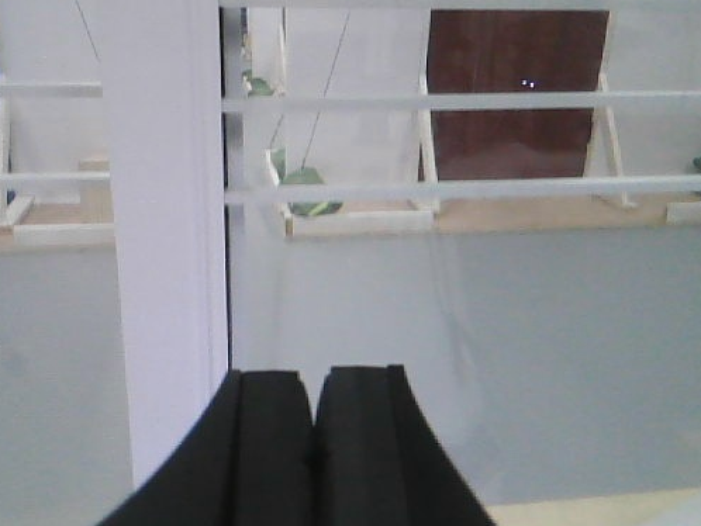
The spot at <580, 33> vs the spot at <227, 51>: how much deeper into the scene is the first?
A: 0.039 meters
B: 0.069 meters
-> B
I want to know how far the spot at <491, 23> is from the white post located at <166, 213>.
A: 0.095 meters
B: 0.487 meters
C: 0.282 meters
D: 0.164 meters
-> C
Depth of the white post located at <166, 213> from the viewer?
A: 0.690 meters
B: 1.432 meters
C: 0.994 meters
D: 0.479 meters
-> D
Along the viewing direction, how far away is the spot at <617, 100>?
A: 0.318 meters
B: 0.192 meters
C: 0.527 meters
D: 0.116 meters
-> C
What depth would a depth sensor at the camera report for the spot at <275, 409>?
A: 0.102 meters
B: 0.219 meters
-> A
Give me the range from the camera to the spot at <161, 417>.
A: 0.286 meters
B: 0.549 meters
-> B
Along the viewing direction, how far away is the spot at <491, 23>?
A: 0.533 meters
B: 0.935 meters
C: 1.641 meters
-> A
